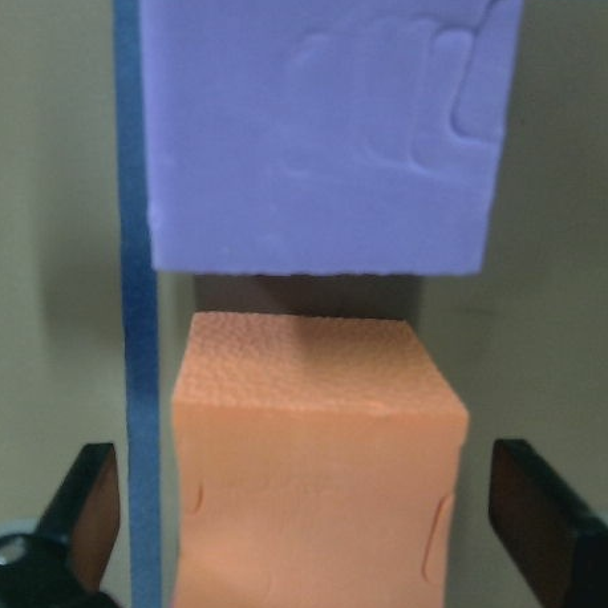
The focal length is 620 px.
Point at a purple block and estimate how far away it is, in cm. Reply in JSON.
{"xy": [325, 120], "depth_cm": 10.4}
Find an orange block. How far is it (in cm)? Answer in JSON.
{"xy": [320, 428], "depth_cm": 12.1}
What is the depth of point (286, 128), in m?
0.105
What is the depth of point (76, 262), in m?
0.172
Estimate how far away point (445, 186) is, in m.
0.106
